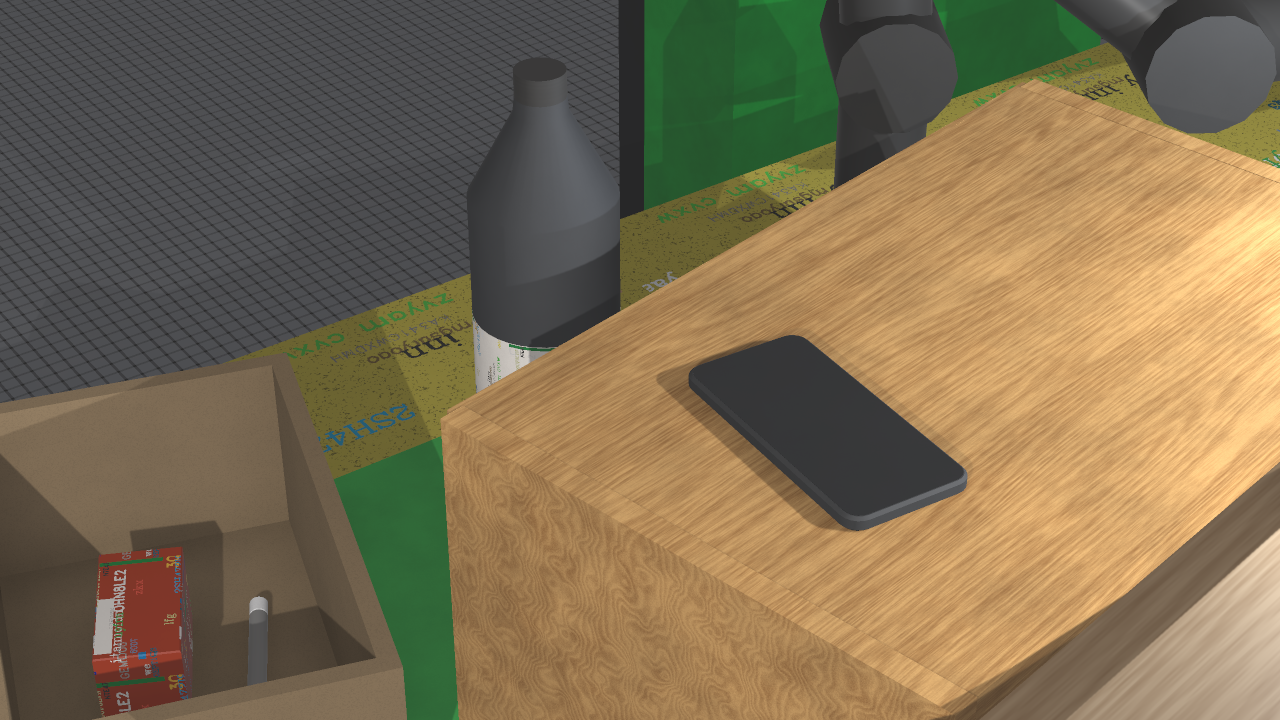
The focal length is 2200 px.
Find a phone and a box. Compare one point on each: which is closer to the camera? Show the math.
Phone: at (827, 432), depth: about 102.7 cm
Box: at (142, 630), depth: about 121.3 cm
Depths: 102.7 < 121.3
Closer: phone
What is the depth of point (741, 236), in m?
1.69
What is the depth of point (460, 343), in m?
1.56
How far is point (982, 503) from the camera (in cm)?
99.5
